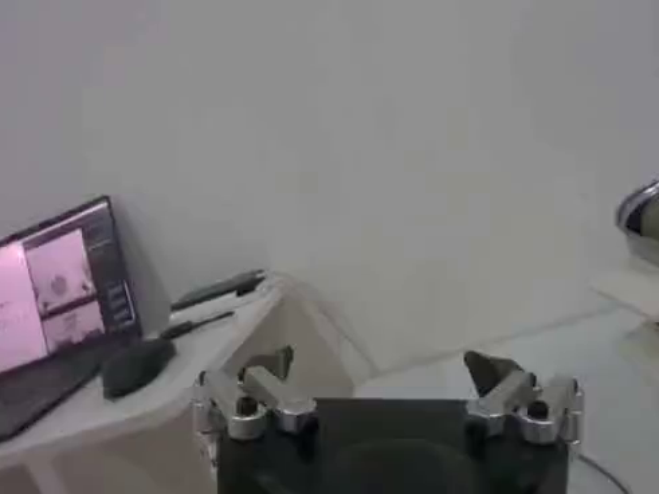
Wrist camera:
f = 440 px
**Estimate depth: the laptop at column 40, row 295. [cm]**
Roughly 81.6 cm.

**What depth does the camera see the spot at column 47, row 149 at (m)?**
Roughly 0.801 m.

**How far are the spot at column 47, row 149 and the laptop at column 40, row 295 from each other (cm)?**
Roughly 25.8 cm.

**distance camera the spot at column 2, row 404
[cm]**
Roughly 64.7 cm.

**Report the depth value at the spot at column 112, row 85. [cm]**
Roughly 74.3 cm.

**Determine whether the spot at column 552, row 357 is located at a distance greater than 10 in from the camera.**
Yes.

